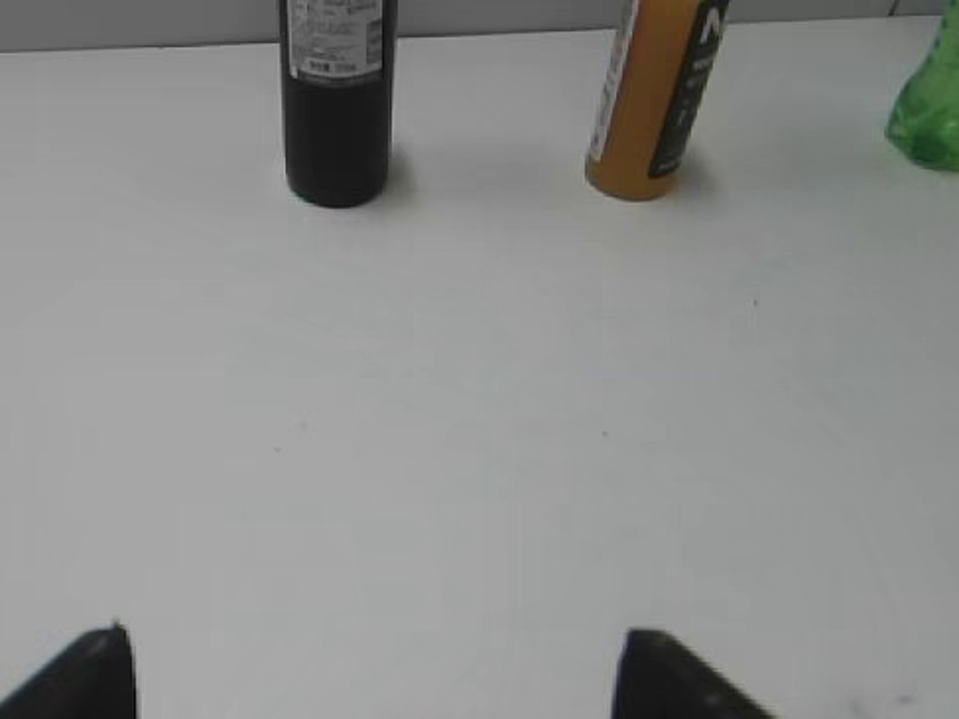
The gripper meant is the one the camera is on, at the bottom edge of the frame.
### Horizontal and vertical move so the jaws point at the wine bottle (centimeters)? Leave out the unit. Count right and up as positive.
(-1.5, 6.4)

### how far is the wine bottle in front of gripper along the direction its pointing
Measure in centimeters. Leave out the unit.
44.4

